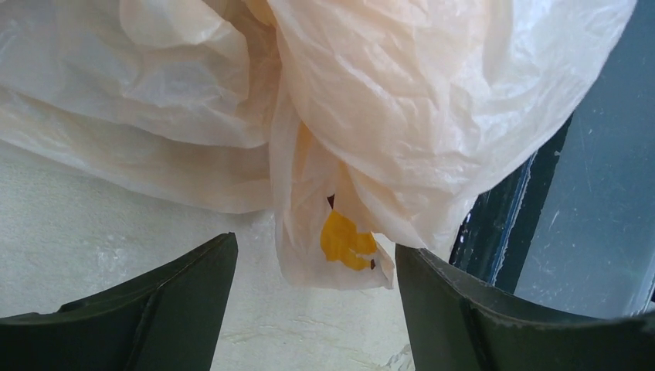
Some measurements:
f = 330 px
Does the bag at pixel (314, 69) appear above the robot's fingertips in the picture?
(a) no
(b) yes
(b)
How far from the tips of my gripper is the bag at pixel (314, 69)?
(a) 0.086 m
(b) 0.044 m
(a)
